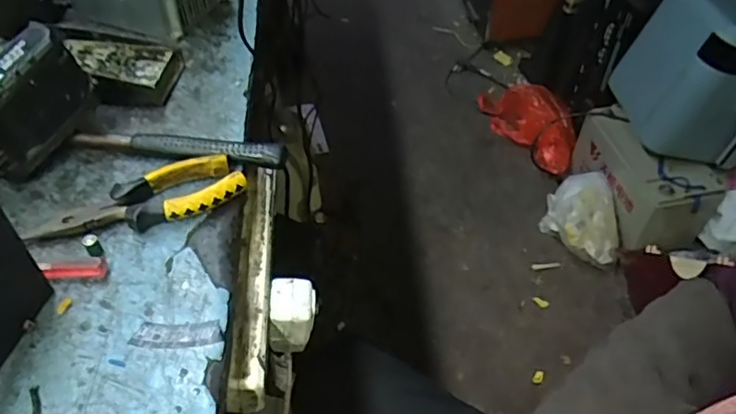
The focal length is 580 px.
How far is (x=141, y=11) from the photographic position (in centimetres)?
58.8

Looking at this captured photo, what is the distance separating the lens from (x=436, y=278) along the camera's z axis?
4.494 feet

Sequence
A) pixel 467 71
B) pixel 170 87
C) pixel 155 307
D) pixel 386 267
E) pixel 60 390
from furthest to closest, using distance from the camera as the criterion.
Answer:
pixel 467 71
pixel 386 267
pixel 170 87
pixel 155 307
pixel 60 390

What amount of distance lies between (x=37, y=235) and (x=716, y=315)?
459mm

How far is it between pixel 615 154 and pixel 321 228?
72.9 centimetres

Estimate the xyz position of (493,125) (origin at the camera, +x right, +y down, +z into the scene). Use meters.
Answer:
(0.377, -0.246, 1.746)

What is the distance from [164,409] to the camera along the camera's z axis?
1.132ft

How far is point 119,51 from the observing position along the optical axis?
56.3 centimetres

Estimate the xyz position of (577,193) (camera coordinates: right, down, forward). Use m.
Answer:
(0.491, -0.032, 1.355)

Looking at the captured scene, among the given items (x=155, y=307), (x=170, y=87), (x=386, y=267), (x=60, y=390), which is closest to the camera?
(x=60, y=390)

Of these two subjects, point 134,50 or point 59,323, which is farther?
point 134,50

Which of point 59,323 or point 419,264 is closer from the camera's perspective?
point 59,323

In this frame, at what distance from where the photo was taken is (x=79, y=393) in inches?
13.81

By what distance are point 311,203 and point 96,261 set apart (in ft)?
3.166

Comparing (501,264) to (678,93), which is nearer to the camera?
(678,93)

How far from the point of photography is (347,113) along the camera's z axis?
1.689 metres

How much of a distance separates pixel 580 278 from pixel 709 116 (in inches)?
17.76

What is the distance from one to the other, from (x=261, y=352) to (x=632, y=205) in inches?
46.99

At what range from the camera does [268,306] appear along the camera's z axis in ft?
1.418

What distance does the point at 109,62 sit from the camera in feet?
1.842

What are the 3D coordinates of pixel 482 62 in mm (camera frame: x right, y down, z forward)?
(390, -490, 1969)

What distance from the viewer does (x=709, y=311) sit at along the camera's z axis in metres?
0.364

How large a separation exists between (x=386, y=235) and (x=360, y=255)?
0.278ft
